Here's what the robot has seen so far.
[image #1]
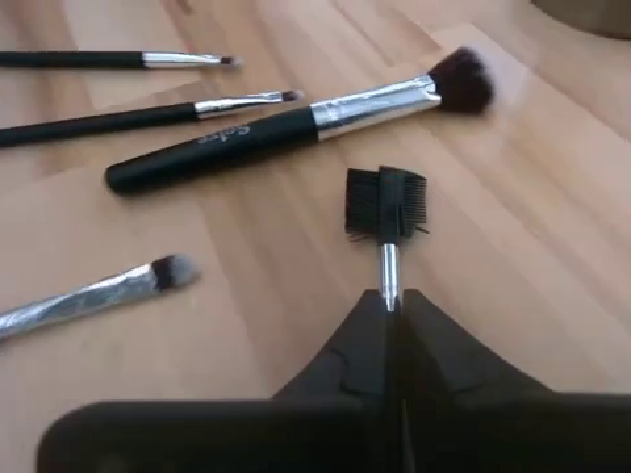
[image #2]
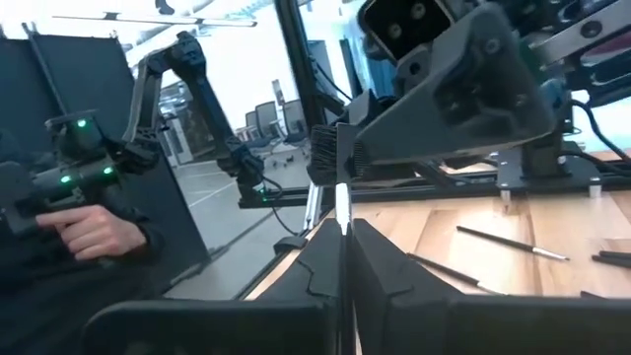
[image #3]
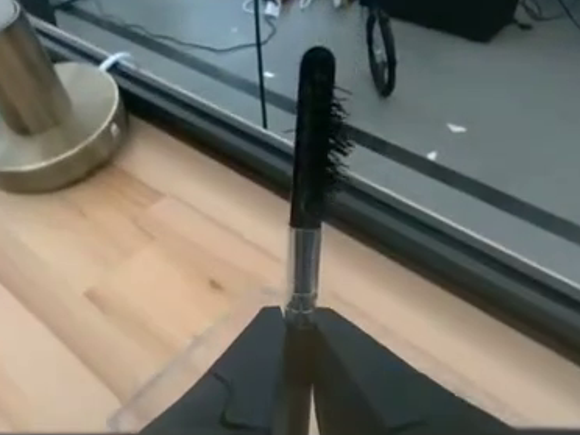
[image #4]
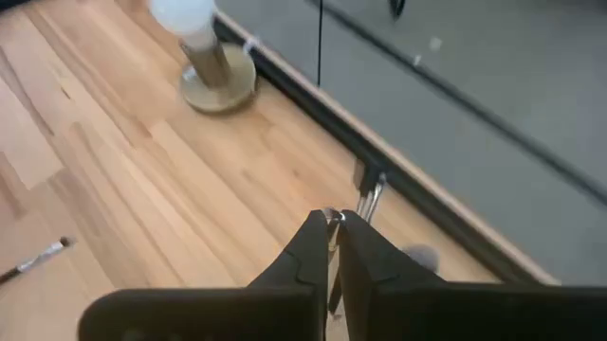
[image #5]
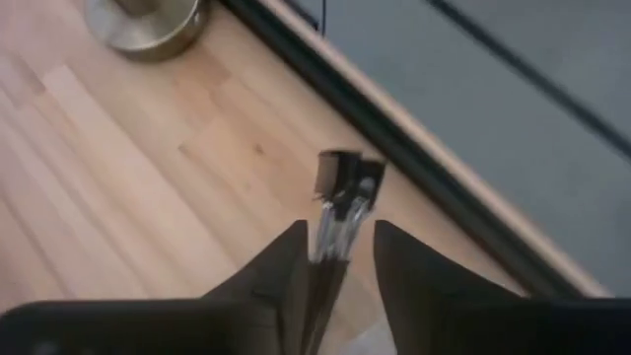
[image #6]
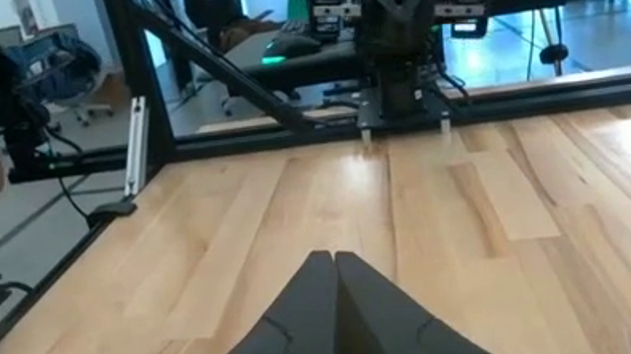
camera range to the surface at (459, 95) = 75.0 cm.
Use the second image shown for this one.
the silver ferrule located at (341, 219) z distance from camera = 10.4 cm.
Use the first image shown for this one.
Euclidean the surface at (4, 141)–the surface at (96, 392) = 6.3 cm.
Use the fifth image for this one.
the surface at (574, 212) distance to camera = 91.8 cm.
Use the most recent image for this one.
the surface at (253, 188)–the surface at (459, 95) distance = 33.3 cm.
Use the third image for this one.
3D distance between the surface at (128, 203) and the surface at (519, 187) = 153.5 cm.
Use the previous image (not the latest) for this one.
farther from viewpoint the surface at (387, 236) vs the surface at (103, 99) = The surface at (103, 99).
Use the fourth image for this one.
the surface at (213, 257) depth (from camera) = 30.6 cm.
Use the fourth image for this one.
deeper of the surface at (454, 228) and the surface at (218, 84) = The surface at (218, 84).
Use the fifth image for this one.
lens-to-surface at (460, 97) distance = 102.0 cm.
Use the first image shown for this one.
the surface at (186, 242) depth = 8.7 cm.
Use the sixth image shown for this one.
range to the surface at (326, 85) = 103.3 cm.
